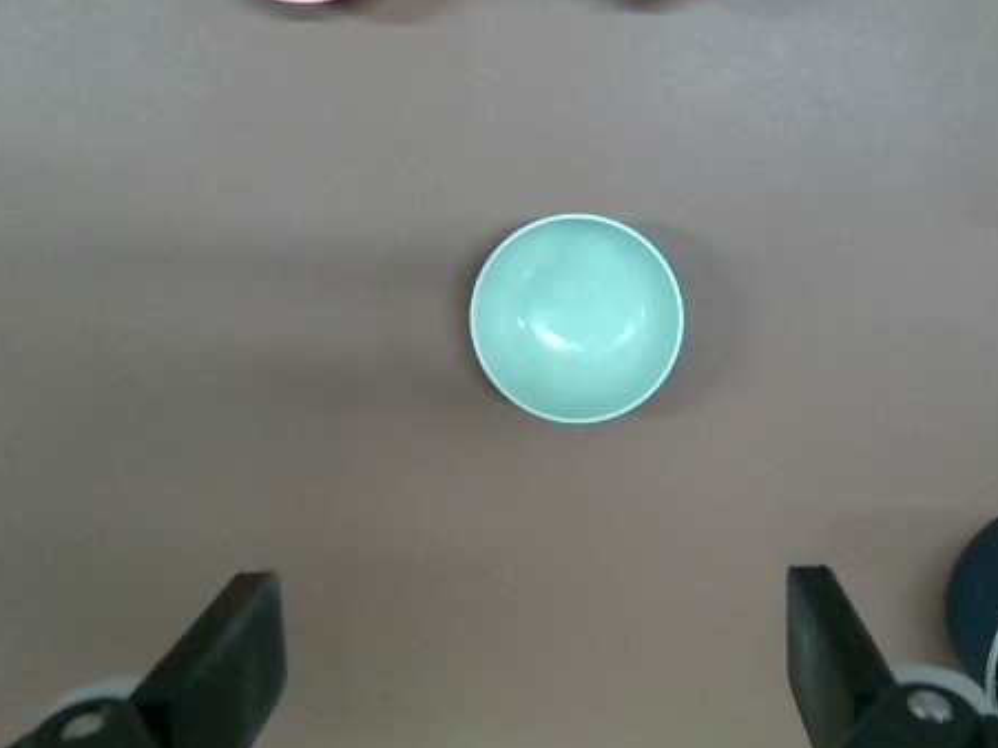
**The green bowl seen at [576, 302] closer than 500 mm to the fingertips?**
Yep

